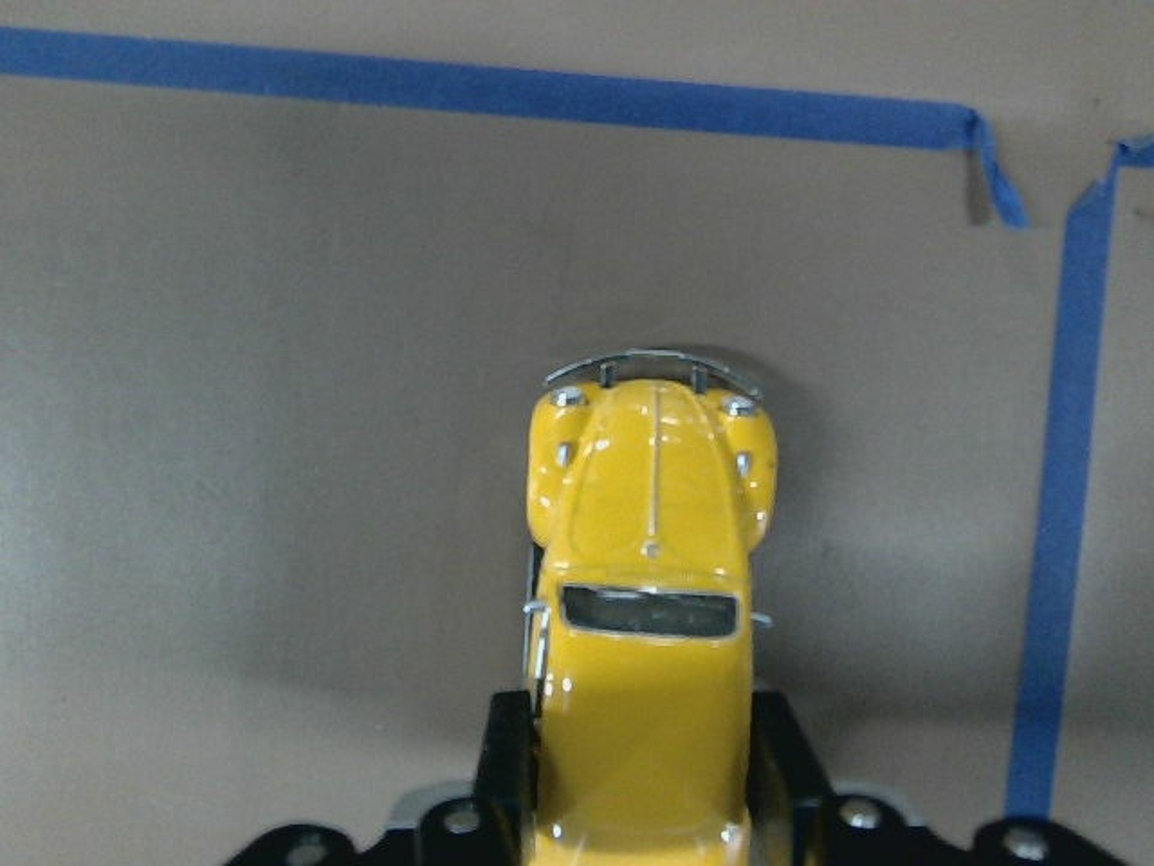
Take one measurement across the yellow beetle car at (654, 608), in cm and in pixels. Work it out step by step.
Physical size ≈ 4.0 cm
Edges: (525, 606), (750, 610)
Size in the image = √((750 − 525)² + (610 − 606)²) = 225 px
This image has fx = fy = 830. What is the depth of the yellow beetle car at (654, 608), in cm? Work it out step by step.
Depth = focal length × physical size ÷ size in the image = 830 × 4.0 ÷ 225 = 14.8 cm
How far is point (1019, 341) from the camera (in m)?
0.182
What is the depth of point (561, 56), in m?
0.179
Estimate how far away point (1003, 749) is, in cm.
18.5
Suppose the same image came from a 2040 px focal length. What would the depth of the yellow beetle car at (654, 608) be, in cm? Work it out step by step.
Depth = focal length × physical size ÷ size in the image = 2040 × 4.0 ÷ 225 = 36.3 cm
